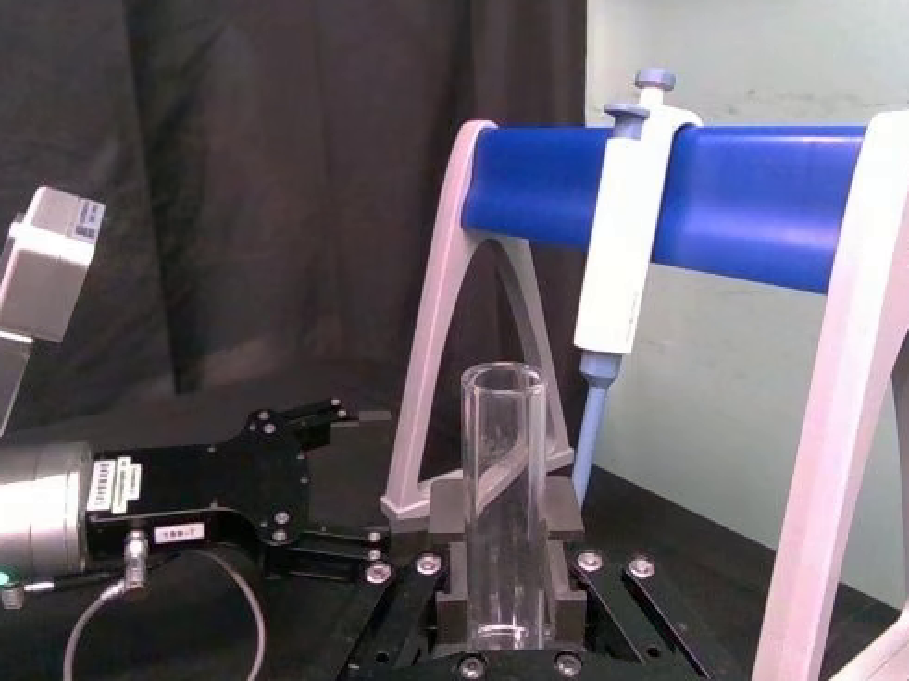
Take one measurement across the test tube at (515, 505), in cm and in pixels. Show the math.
Actual span: about 1.5 cm
Opposite edges: (465, 506), (543, 505)
Span in pixels = sqrt((543 - 465)^2 + (506 - 505)^2) = 78 px
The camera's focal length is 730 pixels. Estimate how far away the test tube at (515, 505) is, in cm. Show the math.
Depth = focal length * actual span / span in pixels = 730 * 1.5 / 78 = 14.0 cm
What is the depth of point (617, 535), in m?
0.50
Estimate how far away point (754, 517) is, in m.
0.84
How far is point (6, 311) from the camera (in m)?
0.25
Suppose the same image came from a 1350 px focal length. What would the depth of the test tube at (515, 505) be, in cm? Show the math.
Depth = focal length * actual span / span in pixels = 1350 * 1.5 / 78 = 26.0 cm
